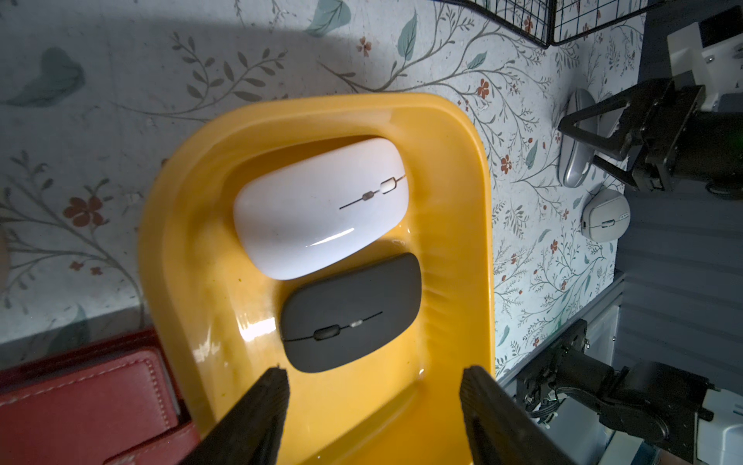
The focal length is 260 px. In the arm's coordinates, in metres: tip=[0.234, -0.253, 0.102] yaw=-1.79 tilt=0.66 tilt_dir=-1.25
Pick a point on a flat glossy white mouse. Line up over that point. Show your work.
Flat glossy white mouse: at (317, 209)
Where the gripper would land: (308, 312)
Offset right in the image ≈ 0.004 m
Offset up in the image ≈ 0.055 m
Image right, in the arm's axes = (cos(yaw), sin(yaw)) = (cos(-1.79), sin(-1.79)) = (-0.217, -0.976)
Image up, in the arm's axes = (-sin(yaw), cos(yaw)) = (0.976, -0.217)
Move = offset right × image right + offset up × image up = 0.004 × (-0.217, -0.976) + 0.055 × (0.976, -0.217) = (0.053, -0.016) m
New position = tip + move = (0.234, -0.253) + (0.053, -0.016) = (0.287, -0.269) m
Length of the move = √(0.053² + (-0.016)²) = 0.055 m
Lined up before the move (within 0.02 m)? 0.055 ≥ 0.02, so no
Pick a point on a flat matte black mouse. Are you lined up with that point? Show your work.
Flat matte black mouse: at (350, 311)
Where the gripper would land: (308, 312)
Offset right in the image ≈ 0.023 m
Offset up in the image ≈ -0.003 m
Image right, in the arm's axes = (cos(yaw), sin(yaw)) = (cos(-1.79), sin(-1.79)) = (-0.217, -0.976)
Image up, in the arm's axes = (-sin(yaw), cos(yaw)) = (0.976, -0.217)
Move = offset right × image right + offset up × image up = 0.023 × (-0.217, -0.976) + (-0.003) × (0.976, -0.217) = (-0.008, -0.022) m
New position = tip + move = (0.234, -0.253) + (-0.008, -0.022) = (0.226, -0.275) m
Length of the move = √((-0.008)² + (-0.022)²) = 0.023 m
Lined up (within 0.02 m)? 0.023 ≥ 0.02, so no
